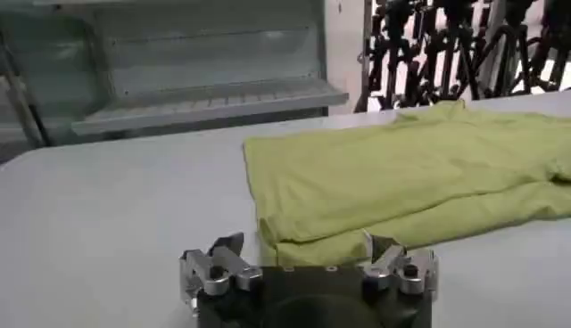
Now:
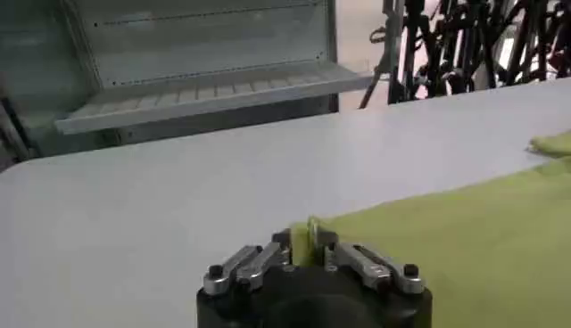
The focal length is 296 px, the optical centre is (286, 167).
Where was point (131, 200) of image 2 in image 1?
[99, 172]
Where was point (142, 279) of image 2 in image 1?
[87, 213]
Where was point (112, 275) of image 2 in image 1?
[70, 211]
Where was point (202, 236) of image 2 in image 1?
[135, 193]
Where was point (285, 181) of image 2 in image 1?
[207, 164]
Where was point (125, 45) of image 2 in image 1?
[137, 61]
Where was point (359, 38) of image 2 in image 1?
[348, 59]
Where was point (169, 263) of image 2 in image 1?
[108, 206]
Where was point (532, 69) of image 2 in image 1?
[517, 89]
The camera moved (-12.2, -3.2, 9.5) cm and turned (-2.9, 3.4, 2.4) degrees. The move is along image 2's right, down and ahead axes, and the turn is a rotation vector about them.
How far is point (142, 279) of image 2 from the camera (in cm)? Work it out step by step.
Match in image 1: (87, 213)
Lens distortion: small
Without the rotation = (87, 213) rotated by (2.9, -3.4, -2.4) degrees = (64, 208)
Disparity in x = 64 - 142 = -78 px
Pixels from centre = 64 - 286 = -222 px
Depth = (focal length * move right - pixels from centre * move ahead) / disparity = (296 * (-12.2) - (-222) * 9.5) / (-78) = (-3611.2 - (-2109)) / (-78) = -1502.2 / (-78) = 19.3 cm
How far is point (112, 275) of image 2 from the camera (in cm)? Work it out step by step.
Match in image 1: (70, 211)
Lens distortion: small
Without the rotation = (70, 211) rotated by (2.9, -3.4, -2.4) degrees = (45, 207)
Disparity in y = 207 - 275 = -68 px
Pixels from centre = 207 - 167 = 40 px
Depth = (focal length * move down - pixels from centre * move ahead) / disparity = (296 * (-3.2) - 40 * 9.5) / (-68) = (-947.2 - 380) / (-68) = -1327.2 / (-68) = 19.5 cm
